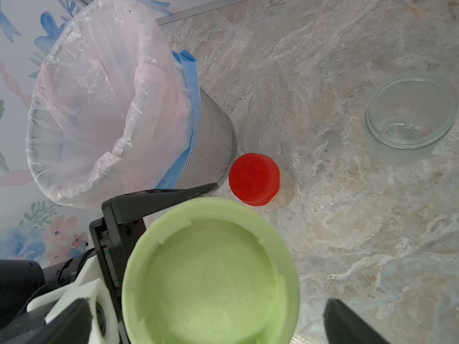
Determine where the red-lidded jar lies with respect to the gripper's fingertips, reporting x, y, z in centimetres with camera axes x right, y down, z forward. 6.0, -4.1, 25.0
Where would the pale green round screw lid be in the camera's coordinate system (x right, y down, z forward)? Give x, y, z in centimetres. 0.1, 5.1, 11.0
